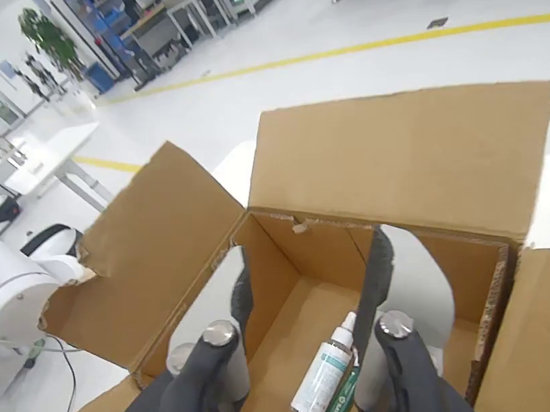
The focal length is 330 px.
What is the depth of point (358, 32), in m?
2.459
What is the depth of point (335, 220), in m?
0.327
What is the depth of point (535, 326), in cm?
17.7
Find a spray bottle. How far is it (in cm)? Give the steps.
Location: (323, 377)
Edge pixels: (314, 359), (343, 374)
Size in the image = sqrt((343 - 314)^2 + (374 - 359)^2) = 33 px
Actual size: about 3.8 cm
Depth = focal length * actual size / size in the image = 330 * 3.8 / 33 = 38.0 cm
